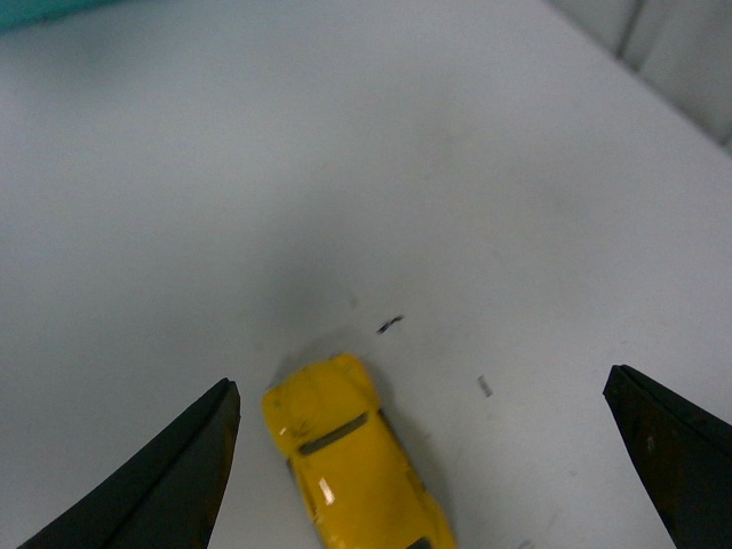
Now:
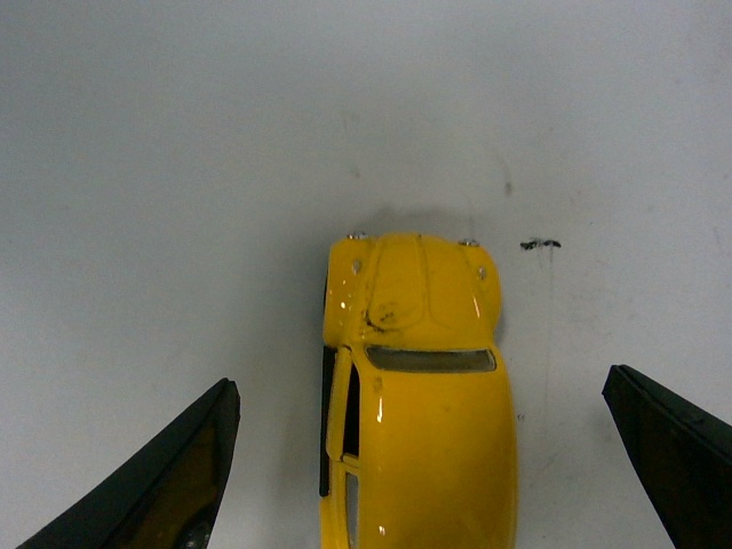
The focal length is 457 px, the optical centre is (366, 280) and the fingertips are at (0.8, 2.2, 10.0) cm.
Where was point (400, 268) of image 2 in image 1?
[300, 392]
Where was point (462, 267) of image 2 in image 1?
[335, 371]
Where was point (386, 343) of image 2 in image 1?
[308, 440]
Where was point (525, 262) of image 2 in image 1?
[385, 340]
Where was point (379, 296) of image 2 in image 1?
[295, 415]
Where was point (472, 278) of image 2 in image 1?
[344, 374]
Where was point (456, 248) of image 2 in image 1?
[329, 363]
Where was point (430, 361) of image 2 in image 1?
[334, 436]
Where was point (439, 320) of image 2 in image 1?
[332, 410]
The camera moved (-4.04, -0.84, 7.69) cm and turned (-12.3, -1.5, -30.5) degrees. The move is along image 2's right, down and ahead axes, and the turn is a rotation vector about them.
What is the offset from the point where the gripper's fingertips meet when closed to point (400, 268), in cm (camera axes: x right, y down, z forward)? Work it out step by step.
In image 1: (300, 392)
Lens distortion: small
Corrected for the turn = (300, 392) rotated by (12.3, 1.5, 30.5) degrees = (292, 252)
Parallax in x = 292 - 400 = -108 px
Pixels from centre = 292 - 366 = -74 px
Depth = (focal length × move right - pixels from centre × move ahead) / parallax = (457 × (-4.04) - (-74) × 7.69) / (-108) = (-1846.28 - (-569.06)) / (-108) = -1277.22 / (-108) = 11.8 cm
Right of the camera = (x - centre x) × depth / focal length = (400 - 366) × 11.8 / 457 = 0.9 cm
Down from the camera = (y - centre y) × depth / focal length = (268 - 280) × 11.8 / 457 = -0.3 cm
From the fingertips = (right, down, depth) - fingertips = (0.9, -0.3, 11.8) - (0.8, 2.2, 10.0) = (0.1, -2.5, 1.8) cm
If I closed now, would that point be between the fingertips? no
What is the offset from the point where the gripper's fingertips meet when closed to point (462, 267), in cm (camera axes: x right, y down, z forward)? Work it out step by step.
In image 1: (335, 371)
Lens distortion: small
Corrected for the turn = (335, 371) rotated by (12.3, 1.5, 30.5) degrees = (331, 252)
Parallax in x = 331 - 462 = -131 px
Pixels from centre = 331 - 366 = -35 px
Depth = (focal length × move right - pixels from centre × move ahead) / parallax = (457 × (-4.04) - (-35) × 7.69) / (-131) = (-1846.28 - (-269.15)) / (-131) = -1577.13 / (-131) = 12.0 cm
Right of the camera = (x - centre x) × depth / focal length = (462 - 366) × 12.0 / 457 = 2.5 cm
Down from the camera = (y - centre y) × depth / focal length = (267 - 280) × 12.0 / 457 = -0.3 cm
From the fingertips = (right, down, depth) - fingertips = (2.5, -0.3, 12.0) - (0.8, 2.2, 10.0) = (1.7, -2.5, 2.0) cm
If I closed now, would that point be between the fingertips? no
